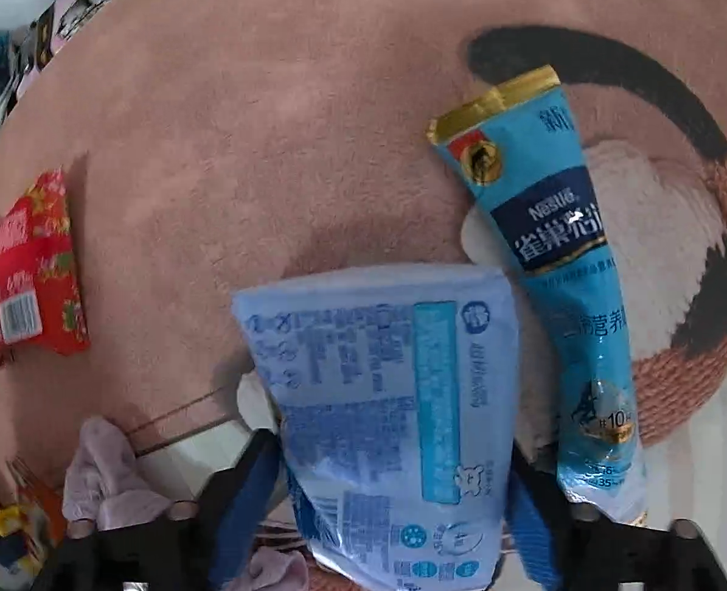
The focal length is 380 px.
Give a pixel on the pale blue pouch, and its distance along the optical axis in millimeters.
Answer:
(384,412), 86 millimeters

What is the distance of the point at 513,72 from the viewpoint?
117 mm

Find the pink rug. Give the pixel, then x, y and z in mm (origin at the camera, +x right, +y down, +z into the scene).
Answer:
(263, 138), at (-39, -62, 134)

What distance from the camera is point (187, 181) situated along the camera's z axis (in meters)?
0.140

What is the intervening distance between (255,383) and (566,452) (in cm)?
12.5

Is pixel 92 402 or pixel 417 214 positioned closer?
pixel 417 214

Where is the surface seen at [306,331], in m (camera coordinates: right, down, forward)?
(-0.013, 0.008, 0.085)

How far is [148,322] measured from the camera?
14.6cm

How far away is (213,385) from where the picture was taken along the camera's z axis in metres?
0.145

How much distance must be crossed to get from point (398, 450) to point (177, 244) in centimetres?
11.9

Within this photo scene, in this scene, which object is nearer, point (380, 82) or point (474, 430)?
point (474, 430)

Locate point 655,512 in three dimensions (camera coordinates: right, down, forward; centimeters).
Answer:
(14.2, 10.1, 11.6)

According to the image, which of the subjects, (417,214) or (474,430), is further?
(417,214)

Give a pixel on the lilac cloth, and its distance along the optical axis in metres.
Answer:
(104, 479), 0.130 metres

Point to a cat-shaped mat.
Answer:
(707,302)

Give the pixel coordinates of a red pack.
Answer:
(22, 278)

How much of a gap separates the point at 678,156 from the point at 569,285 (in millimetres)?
87

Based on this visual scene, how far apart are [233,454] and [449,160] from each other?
0.149 m

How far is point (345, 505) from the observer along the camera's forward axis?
89mm

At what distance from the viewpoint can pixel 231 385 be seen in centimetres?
14.4

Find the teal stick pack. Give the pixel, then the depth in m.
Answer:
(561,266), 0.103 m

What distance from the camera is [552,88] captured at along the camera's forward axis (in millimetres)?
99

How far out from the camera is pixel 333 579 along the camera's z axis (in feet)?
0.427
